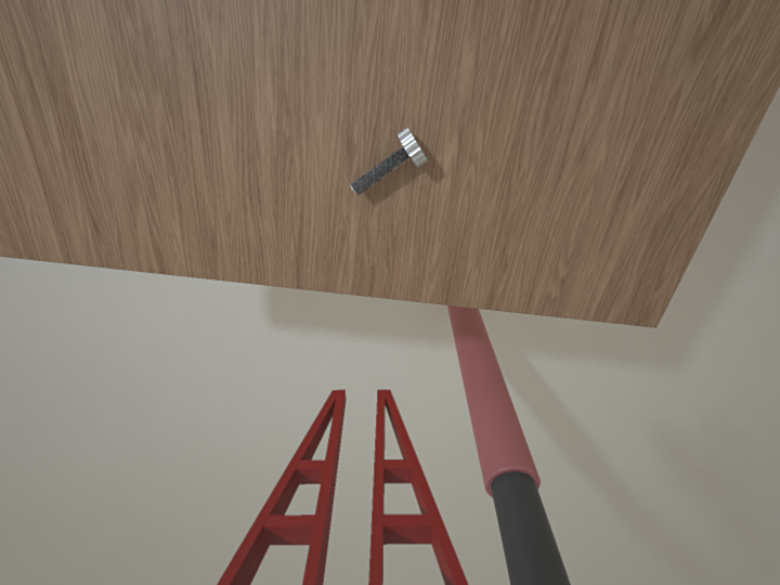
The spot at pixel (439, 35): left or right of the hand? Tell me briefly.
Answer:
Confirmed: right.
The bolt at (391, 163): left or right of the hand? Tell me briefly.
Answer:
Confirmed: right.
The spot at pixel (452, 293): left or right of the hand? Tell me briefly.
Answer:
Confirmed: right.
The spot at pixel (267, 59): left or right of the hand? Tell me briefly.
Answer:
Confirmed: left.
How far ahead of the fingertips is the bolt at (391, 163), measured along the gripper's pointing direction? Tell me briefly.
Answer:
Something like 0.310 metres.
Give the vertical distance between the gripper's pointing direction and the bolt at (391, 163) in the hand-mounted camera view. Tell me briefly.
Answer:
Target offset 0.007 metres up.
